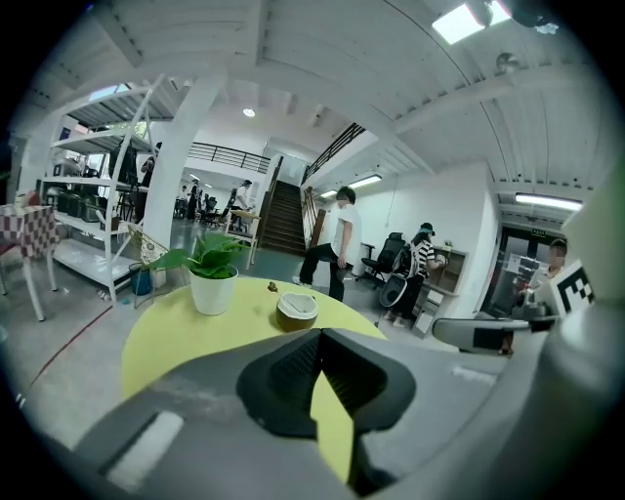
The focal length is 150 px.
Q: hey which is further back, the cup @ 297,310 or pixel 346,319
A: Pixel 346,319 is the farther one.
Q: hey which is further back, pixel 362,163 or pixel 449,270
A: Pixel 362,163 is the farther one.
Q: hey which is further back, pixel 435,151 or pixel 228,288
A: Pixel 435,151 is the farther one.
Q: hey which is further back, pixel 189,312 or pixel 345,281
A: Pixel 345,281 is the farther one.
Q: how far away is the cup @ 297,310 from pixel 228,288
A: ~159 mm
